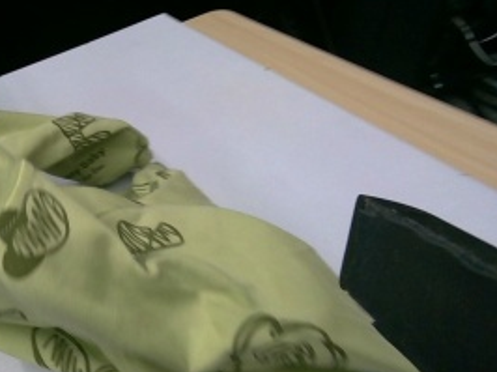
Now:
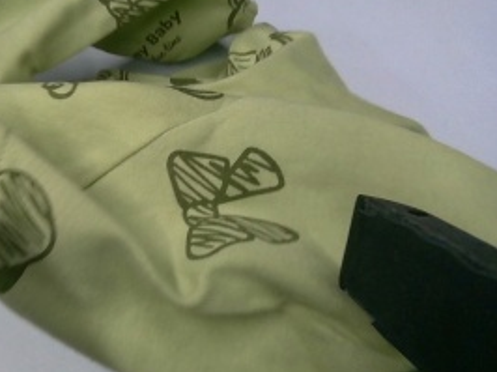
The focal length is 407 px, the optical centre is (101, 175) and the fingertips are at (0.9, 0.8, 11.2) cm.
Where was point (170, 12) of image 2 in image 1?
[98, 148]
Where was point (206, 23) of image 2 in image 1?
[122, 157]
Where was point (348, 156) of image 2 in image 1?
[217, 229]
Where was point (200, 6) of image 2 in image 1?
[118, 147]
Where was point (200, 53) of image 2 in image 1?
[116, 179]
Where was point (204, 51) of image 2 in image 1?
[119, 178]
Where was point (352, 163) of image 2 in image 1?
[220, 233]
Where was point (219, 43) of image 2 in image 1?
[130, 172]
